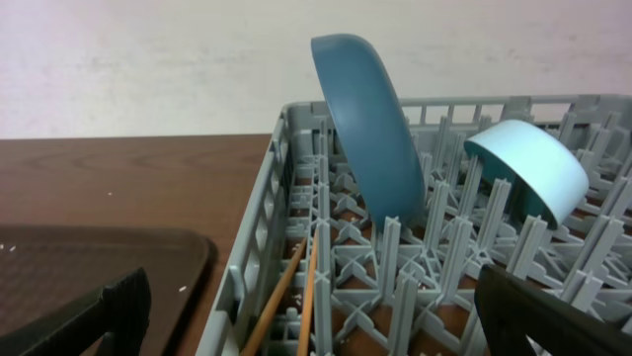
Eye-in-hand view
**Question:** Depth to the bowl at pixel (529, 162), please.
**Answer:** It's roughly 10.5 inches from the lens.

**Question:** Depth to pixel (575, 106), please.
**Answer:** It's roughly 17.9 inches from the lens.

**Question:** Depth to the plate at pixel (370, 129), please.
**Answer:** It's roughly 8.9 inches from the lens.

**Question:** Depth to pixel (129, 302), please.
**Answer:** It's roughly 3.4 inches from the lens.

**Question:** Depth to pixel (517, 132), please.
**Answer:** It's roughly 11.4 inches from the lens.

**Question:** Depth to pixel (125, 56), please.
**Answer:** It's roughly 21.8 inches from the lens.

